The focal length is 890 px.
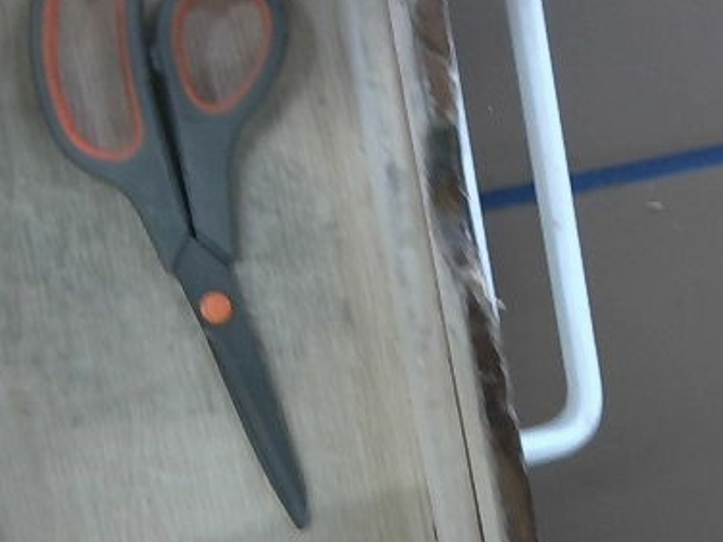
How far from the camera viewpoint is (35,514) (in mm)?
295

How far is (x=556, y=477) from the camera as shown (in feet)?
1.377

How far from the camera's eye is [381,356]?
0.990ft

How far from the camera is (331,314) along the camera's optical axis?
0.301 m

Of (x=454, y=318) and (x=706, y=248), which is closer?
(x=454, y=318)

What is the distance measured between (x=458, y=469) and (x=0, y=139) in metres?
0.176

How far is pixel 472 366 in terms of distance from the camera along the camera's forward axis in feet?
0.790

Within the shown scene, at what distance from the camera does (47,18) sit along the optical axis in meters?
0.288

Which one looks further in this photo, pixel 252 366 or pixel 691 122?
pixel 691 122

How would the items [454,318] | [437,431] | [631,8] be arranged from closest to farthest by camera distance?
1. [454,318]
2. [437,431]
3. [631,8]

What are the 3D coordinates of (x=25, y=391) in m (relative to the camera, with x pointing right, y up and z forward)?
(-0.106, -0.038, 0.293)

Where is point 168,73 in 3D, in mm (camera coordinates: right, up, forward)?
(-60, 61, 285)

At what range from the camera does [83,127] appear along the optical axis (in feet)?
0.960

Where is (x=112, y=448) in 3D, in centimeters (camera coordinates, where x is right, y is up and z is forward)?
(-8.0, -5.7, 29.6)

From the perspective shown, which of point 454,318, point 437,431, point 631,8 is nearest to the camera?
point 454,318

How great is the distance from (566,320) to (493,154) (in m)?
0.150

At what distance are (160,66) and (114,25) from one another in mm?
21

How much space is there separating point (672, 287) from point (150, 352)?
0.246 meters

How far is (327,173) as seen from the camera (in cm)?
30.0

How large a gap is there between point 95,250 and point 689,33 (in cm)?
28.2

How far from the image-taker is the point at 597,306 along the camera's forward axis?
1.359ft

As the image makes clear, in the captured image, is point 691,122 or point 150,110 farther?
point 691,122

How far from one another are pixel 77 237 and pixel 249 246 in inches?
2.10
